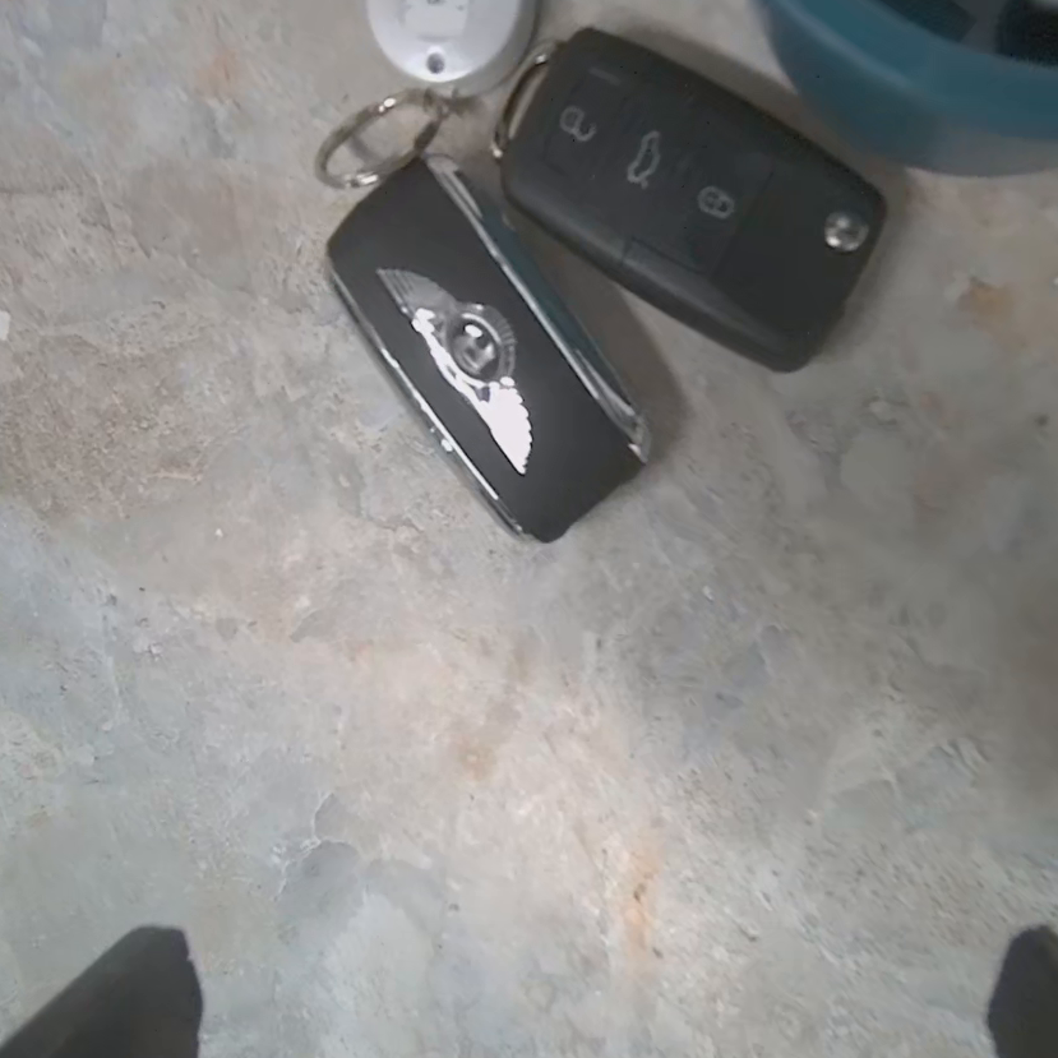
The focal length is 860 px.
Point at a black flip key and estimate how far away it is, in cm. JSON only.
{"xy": [717, 215], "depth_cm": 14.5}
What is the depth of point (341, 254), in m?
0.16
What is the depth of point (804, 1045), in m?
0.17
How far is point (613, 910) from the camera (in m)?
0.17
